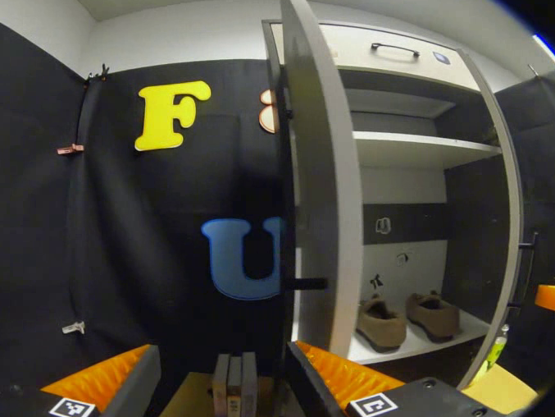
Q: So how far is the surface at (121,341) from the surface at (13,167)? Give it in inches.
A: 33 inches
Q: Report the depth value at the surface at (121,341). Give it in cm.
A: 77 centimetres
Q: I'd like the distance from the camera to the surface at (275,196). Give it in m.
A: 0.96 metres
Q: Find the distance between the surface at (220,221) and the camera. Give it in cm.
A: 93 centimetres
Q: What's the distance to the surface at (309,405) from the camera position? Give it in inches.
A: 3 inches
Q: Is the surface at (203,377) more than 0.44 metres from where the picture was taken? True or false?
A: true
